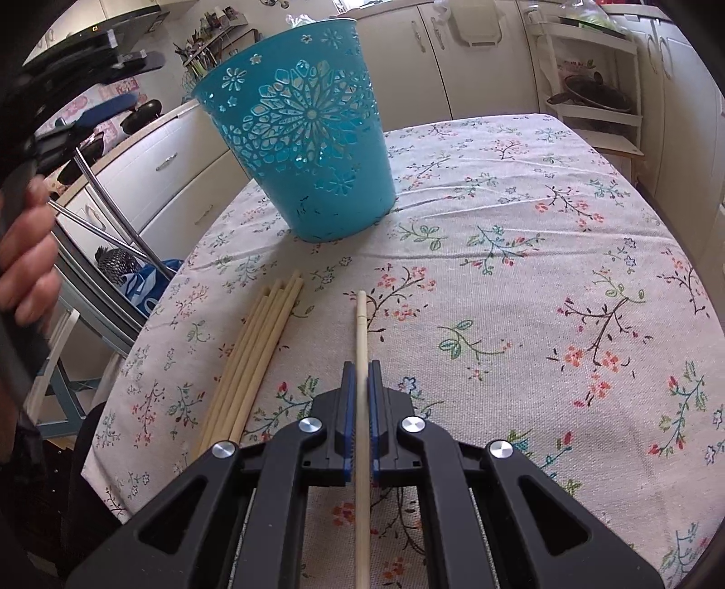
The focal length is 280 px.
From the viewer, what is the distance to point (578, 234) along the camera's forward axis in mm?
137

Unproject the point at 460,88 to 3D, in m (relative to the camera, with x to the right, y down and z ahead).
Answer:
(0.365, -0.817, 0.780)

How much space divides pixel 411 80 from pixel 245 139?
103.5cm

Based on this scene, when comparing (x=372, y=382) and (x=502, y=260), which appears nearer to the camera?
(x=372, y=382)

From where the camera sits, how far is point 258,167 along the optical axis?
6.71 inches

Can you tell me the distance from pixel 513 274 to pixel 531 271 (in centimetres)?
1.1

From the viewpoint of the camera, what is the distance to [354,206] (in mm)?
199

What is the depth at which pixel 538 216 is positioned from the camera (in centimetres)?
15.9

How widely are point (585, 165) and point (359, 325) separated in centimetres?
25.4

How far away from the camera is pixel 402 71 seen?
0.789 meters

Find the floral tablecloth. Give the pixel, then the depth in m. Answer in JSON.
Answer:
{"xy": [521, 253], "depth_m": 0.146}

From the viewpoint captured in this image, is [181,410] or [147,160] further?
[147,160]

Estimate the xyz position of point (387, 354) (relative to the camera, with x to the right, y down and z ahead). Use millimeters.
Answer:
(11, 25, 136)

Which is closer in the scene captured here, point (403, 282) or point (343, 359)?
point (343, 359)

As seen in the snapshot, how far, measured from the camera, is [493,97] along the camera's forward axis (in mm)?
765

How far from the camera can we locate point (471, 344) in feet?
0.406

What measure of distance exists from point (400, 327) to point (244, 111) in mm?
160

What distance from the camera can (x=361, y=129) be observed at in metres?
0.164
